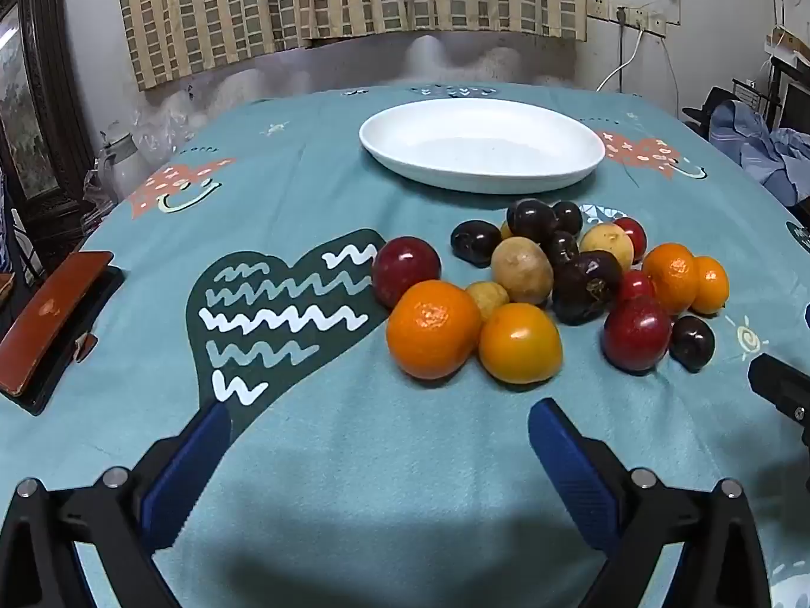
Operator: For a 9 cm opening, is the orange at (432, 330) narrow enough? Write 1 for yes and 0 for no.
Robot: 1
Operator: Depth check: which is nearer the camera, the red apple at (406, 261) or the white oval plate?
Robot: the red apple
